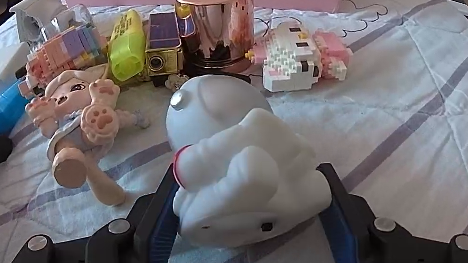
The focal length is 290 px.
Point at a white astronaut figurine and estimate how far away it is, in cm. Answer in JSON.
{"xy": [250, 180], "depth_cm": 7.5}
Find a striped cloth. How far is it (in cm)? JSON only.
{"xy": [425, 129], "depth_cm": 13.0}
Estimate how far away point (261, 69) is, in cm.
16.8
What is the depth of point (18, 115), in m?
0.15
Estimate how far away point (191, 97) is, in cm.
10.1
